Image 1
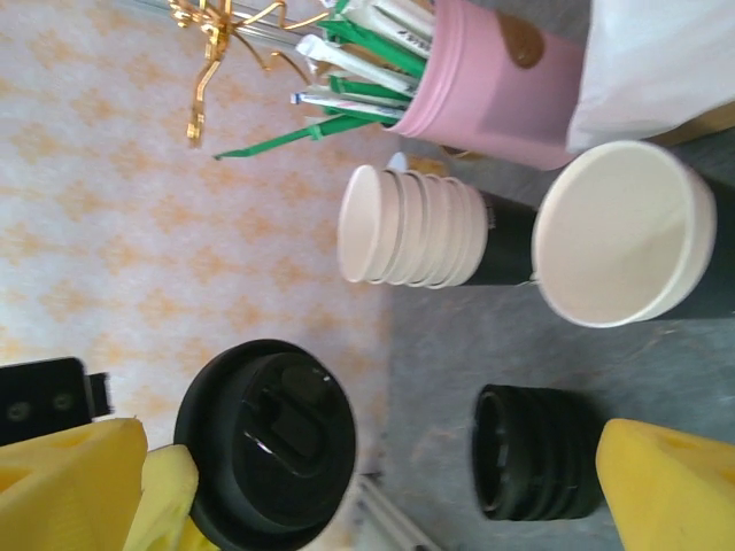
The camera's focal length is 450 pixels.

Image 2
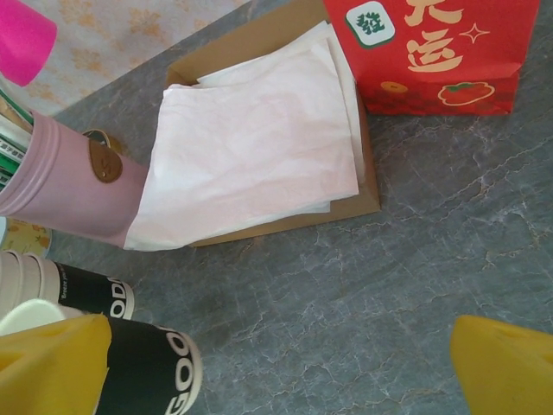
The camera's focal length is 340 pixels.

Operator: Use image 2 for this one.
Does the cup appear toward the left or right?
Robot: left
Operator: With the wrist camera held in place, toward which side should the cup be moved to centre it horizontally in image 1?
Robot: left
